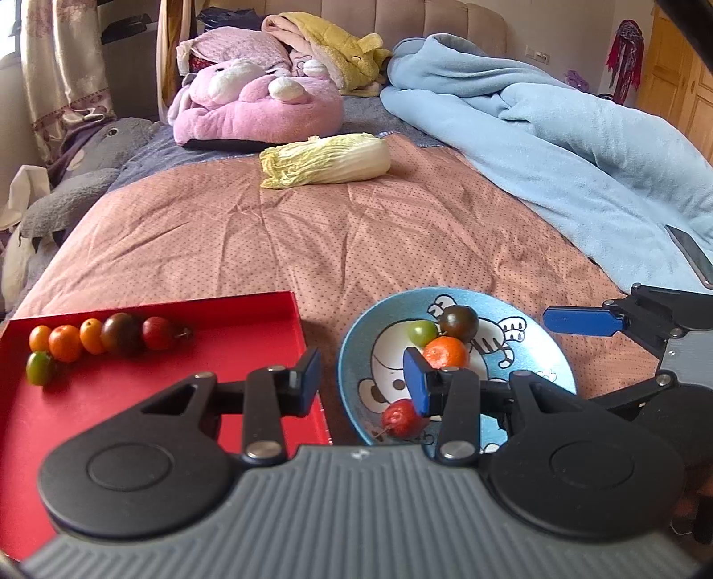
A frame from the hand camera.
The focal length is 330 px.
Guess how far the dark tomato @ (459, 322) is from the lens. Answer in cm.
28.7 cm
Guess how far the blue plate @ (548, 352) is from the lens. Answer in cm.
26.8 cm
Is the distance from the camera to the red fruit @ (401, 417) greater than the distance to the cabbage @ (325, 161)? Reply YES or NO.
NO
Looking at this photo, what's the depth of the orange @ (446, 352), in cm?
25.2 cm
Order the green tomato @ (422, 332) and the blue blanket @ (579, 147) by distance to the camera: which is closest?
The green tomato
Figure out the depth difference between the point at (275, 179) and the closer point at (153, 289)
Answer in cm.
18.7 cm
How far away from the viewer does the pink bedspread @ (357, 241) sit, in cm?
40.1 cm
